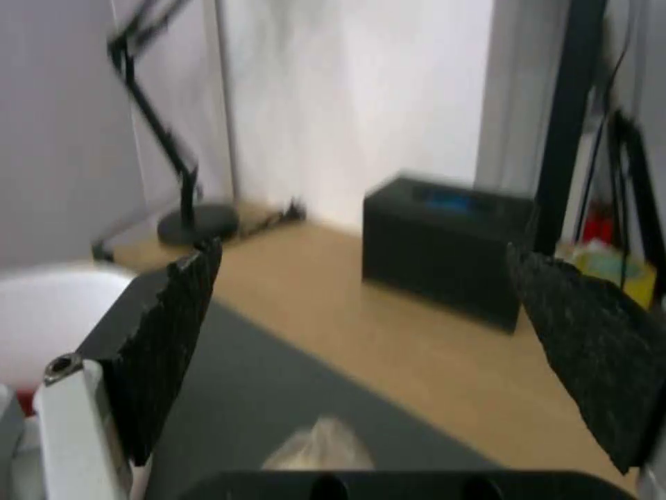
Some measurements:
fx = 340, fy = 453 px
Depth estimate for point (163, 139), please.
~0.603 metres
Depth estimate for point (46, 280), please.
~0.286 metres
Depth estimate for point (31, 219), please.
~0.734 metres
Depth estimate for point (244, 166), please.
~0.770 metres
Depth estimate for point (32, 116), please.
~0.725 metres
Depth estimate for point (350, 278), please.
~0.484 metres
